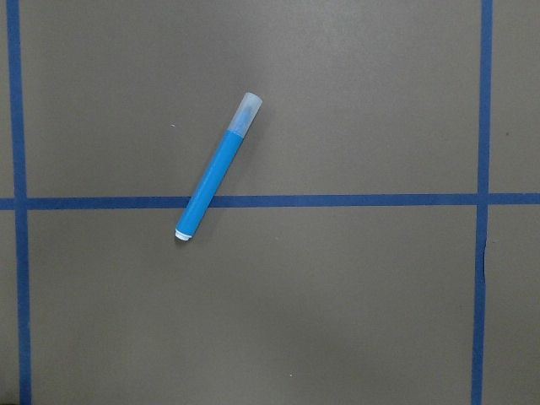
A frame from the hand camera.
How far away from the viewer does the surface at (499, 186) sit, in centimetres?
Roughly 34.1 centimetres from the viewpoint.
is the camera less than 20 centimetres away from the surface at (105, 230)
no
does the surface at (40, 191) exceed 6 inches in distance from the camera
yes
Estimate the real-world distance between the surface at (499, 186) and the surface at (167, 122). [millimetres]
292 millimetres or so.
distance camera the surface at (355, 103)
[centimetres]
Roughly 33.2 centimetres from the viewpoint.
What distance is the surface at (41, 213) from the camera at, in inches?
12.8 inches or so.
